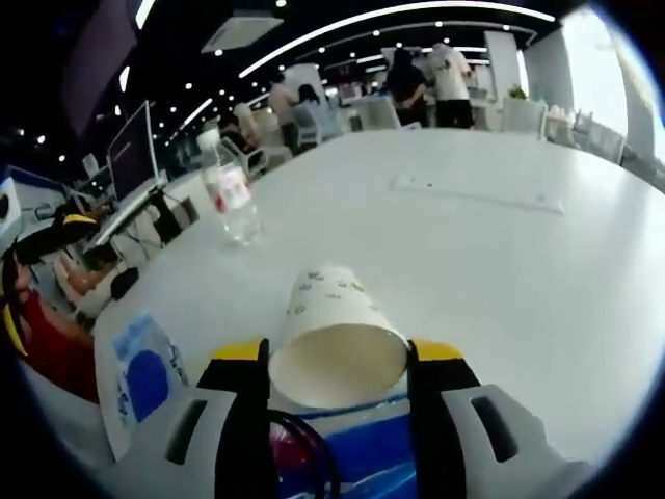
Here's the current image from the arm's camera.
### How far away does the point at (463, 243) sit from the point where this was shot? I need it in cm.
20.5

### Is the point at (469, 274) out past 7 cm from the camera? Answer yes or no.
yes

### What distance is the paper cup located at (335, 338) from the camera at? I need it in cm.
8.6

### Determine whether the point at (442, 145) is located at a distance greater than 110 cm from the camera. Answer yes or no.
no

